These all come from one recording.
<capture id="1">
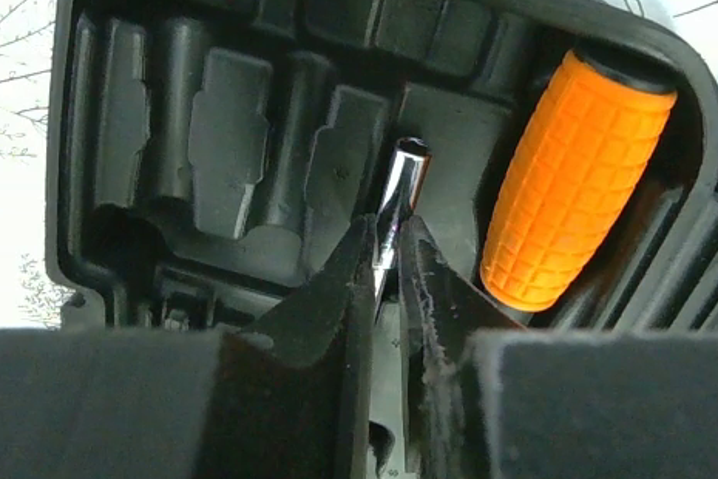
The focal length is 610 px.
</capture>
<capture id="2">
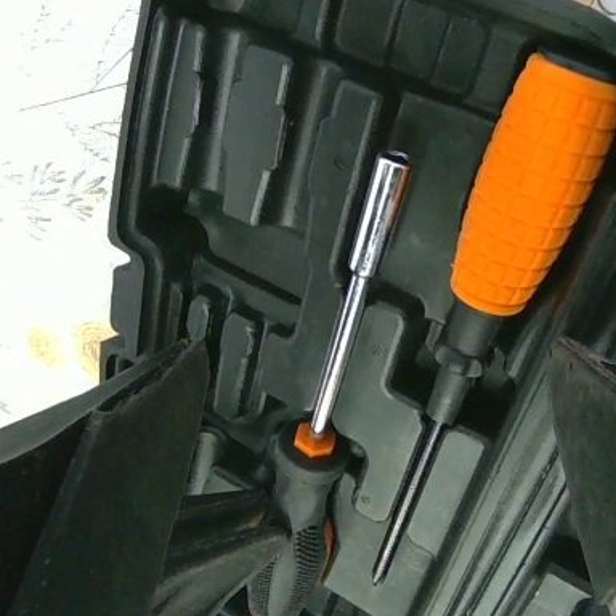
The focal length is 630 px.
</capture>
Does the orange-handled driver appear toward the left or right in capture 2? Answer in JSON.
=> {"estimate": "right"}
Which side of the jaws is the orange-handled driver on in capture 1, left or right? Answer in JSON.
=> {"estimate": "right"}
